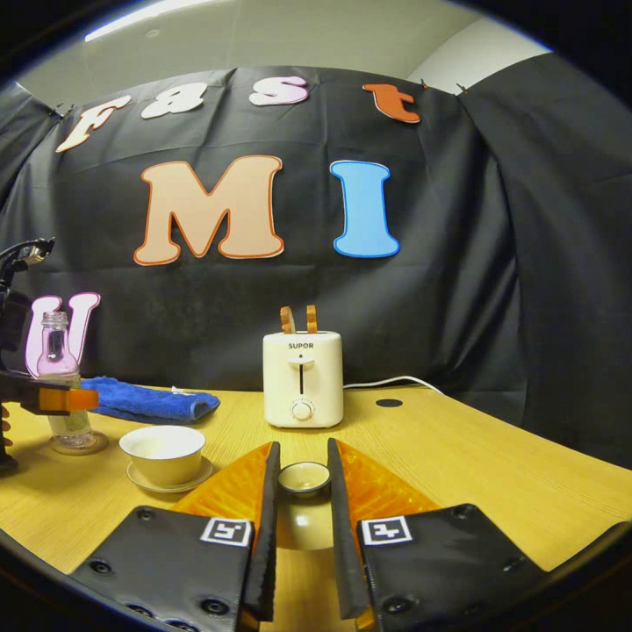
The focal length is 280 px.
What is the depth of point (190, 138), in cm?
63.9
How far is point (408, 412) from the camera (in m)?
0.50
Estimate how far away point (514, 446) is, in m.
0.28
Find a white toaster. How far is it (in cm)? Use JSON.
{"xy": [304, 405], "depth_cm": 41.9}
